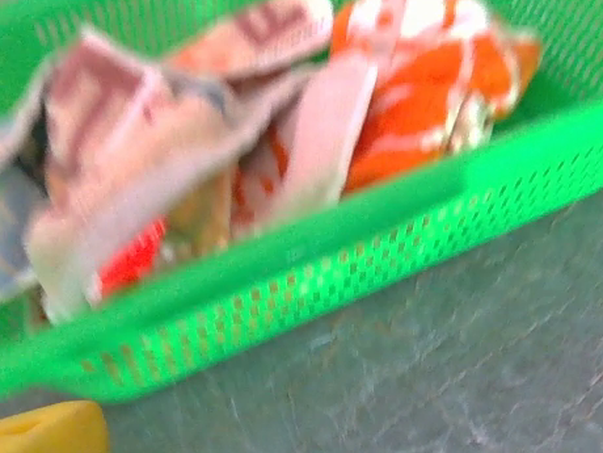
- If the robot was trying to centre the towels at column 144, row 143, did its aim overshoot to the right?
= yes
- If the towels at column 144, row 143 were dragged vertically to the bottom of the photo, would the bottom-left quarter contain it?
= yes
